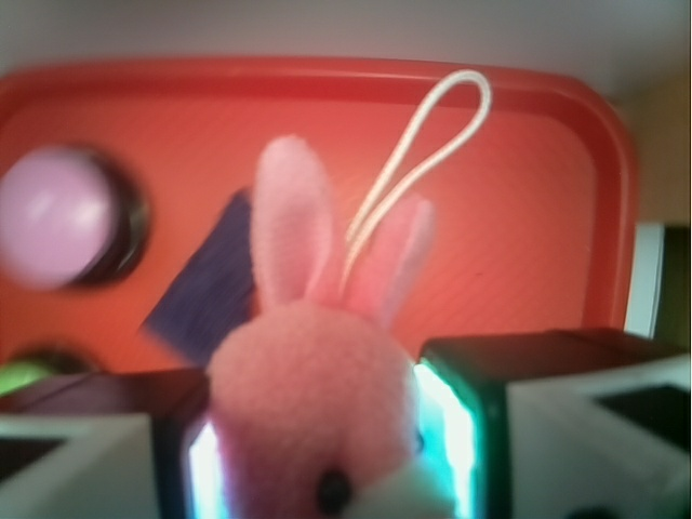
From the surface at (41, 134) to the pink button located at (61, 215) it is 6.2 cm.
Between the surface at (39, 370) and the surface at (643, 324), the distance is 36.8 cm.
The camera sees the surface at (396, 196) at a depth of 19.5 cm.
The pink button located at (61, 215) sits 17.5 cm from the camera.
Along the camera's viewing axis, the surface at (39, 370) is 19.8 cm out.
The range from the camera to the surface at (631, 146) is 16.9 cm.
